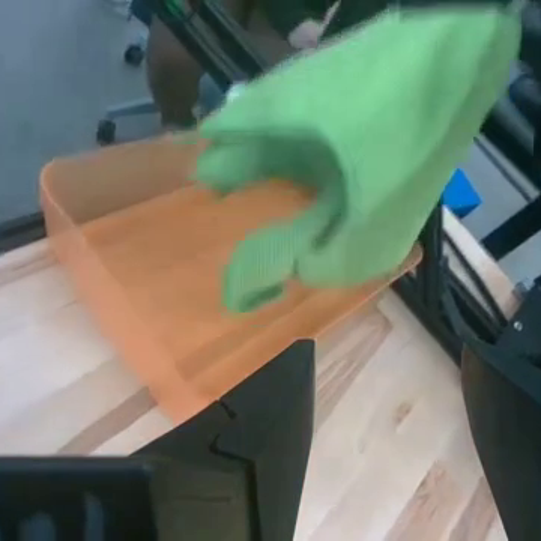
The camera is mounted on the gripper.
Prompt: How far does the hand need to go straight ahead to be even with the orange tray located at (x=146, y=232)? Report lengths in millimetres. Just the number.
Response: 275

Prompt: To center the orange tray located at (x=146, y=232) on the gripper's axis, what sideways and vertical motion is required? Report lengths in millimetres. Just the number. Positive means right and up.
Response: (-166, -49)

